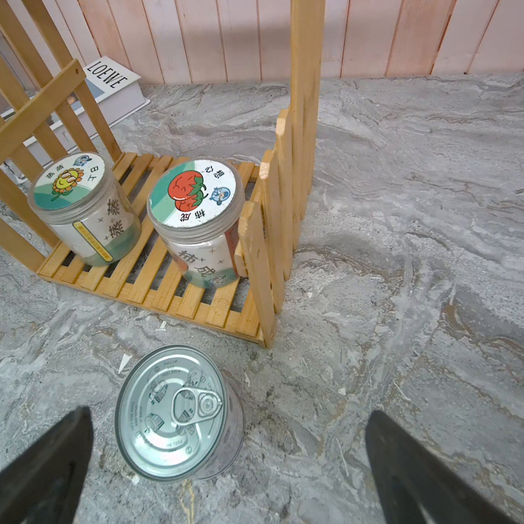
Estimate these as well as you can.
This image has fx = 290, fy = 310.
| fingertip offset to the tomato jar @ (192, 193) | 32 mm left, 22 mm up, 184 mm forward |
